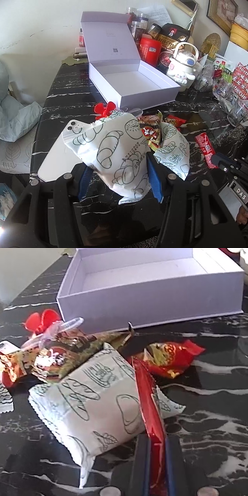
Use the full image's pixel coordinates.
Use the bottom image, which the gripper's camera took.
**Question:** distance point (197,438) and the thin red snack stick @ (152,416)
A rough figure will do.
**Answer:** I get 8 centimetres.

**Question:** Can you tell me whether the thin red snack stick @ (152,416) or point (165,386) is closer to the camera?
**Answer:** That's the thin red snack stick @ (152,416).

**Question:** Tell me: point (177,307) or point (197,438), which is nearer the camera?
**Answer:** Point (197,438).

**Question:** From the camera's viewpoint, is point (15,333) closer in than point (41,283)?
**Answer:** yes

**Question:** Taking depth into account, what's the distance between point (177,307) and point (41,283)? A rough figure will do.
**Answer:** Roughly 34 centimetres in a straight line.

